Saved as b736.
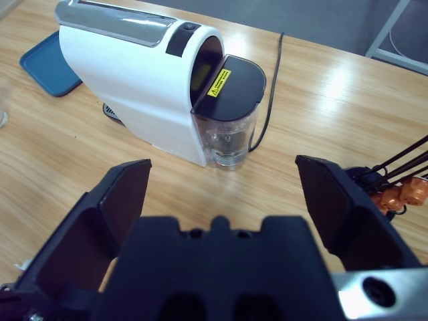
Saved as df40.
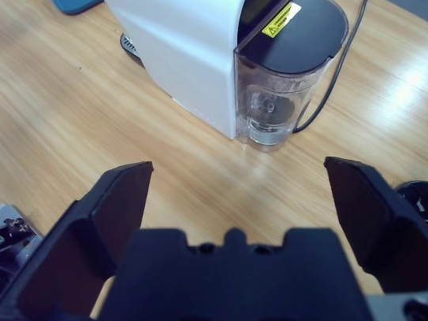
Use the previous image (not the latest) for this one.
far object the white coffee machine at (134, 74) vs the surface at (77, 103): surface at (77, 103)
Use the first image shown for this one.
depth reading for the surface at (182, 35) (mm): 205
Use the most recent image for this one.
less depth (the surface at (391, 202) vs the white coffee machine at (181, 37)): surface at (391, 202)
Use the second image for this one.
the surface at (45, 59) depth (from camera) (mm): 455
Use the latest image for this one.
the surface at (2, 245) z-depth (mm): 299
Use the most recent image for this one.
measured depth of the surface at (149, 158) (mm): 363
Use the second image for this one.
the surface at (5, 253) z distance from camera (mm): 300
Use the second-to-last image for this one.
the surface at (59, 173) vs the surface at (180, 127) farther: surface at (59, 173)
